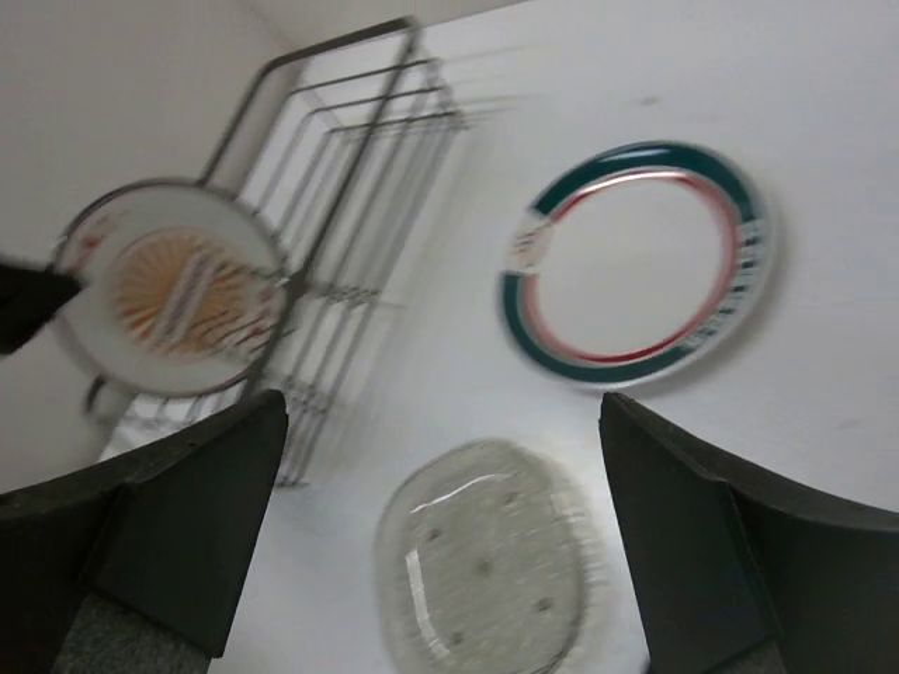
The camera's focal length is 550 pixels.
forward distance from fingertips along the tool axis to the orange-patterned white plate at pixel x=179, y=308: 25.5 cm
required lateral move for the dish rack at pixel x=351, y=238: left
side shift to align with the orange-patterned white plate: left by 25.3 cm
